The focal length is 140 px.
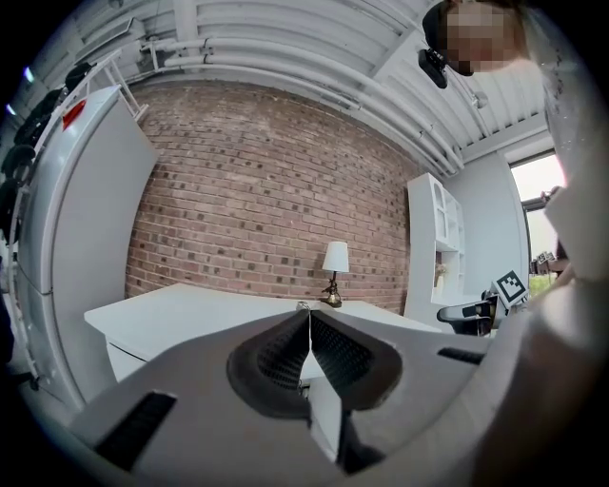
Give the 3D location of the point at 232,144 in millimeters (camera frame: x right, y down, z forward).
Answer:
(-502, -671, 811)

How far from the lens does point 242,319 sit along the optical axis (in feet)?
1.50

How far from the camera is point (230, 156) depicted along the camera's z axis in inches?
31.62

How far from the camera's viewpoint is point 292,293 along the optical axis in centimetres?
85.5

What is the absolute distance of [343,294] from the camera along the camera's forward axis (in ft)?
3.17

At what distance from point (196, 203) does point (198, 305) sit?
59.3cm

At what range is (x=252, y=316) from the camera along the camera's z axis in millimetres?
503

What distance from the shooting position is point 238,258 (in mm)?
775

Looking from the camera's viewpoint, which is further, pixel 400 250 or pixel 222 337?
pixel 400 250

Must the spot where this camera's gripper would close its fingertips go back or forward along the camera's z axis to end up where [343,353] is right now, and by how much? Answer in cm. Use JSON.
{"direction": "back", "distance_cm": 4.2}

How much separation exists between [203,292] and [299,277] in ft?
1.81

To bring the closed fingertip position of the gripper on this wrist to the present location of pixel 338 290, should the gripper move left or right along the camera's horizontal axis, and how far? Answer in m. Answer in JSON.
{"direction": "right", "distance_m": 0.217}

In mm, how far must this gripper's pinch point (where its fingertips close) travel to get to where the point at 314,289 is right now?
834

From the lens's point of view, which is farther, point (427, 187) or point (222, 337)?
point (427, 187)

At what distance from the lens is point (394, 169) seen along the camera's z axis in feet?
4.28

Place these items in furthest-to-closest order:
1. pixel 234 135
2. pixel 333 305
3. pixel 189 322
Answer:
1. pixel 234 135
2. pixel 333 305
3. pixel 189 322

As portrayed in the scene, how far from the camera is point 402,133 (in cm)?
124.3

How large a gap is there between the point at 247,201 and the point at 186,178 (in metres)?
0.44

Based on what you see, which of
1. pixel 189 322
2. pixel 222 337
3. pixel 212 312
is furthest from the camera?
pixel 212 312

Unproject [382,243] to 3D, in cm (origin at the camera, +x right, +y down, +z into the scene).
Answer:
(64.1, 1.9, 112.6)

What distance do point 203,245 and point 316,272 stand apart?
705mm

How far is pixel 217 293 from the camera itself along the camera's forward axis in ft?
2.21

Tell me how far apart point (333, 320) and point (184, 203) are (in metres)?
1.00

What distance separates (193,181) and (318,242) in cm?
89.3

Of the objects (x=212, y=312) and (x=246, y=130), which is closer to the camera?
(x=212, y=312)

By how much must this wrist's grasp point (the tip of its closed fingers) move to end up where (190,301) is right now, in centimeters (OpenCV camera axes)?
(-48.8, 19.5, 37.0)

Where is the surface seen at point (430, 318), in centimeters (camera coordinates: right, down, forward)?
(97.7, 60.2, 83.5)
